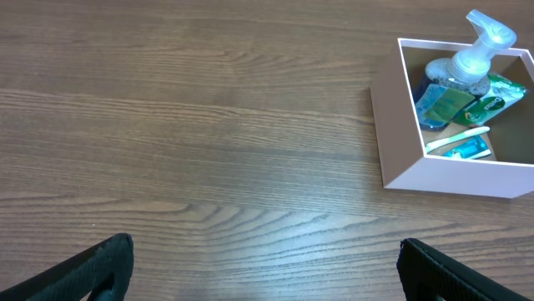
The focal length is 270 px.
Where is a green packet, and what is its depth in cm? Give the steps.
Position in the image: (506, 92)
Opposite edges: (475, 124), (510, 80)
Apparent size = √((510 - 475)² + (124 - 80)²) = 56 px
Actual size ≈ 7.5 cm
Distance = focal length · actual size / apparent size = 270 · 7.5 / 56 = 36.2 cm
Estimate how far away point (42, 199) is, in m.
0.347
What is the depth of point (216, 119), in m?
0.419
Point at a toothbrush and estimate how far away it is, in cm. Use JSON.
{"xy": [477, 130], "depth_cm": 41.6}
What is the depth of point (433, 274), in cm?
7.6
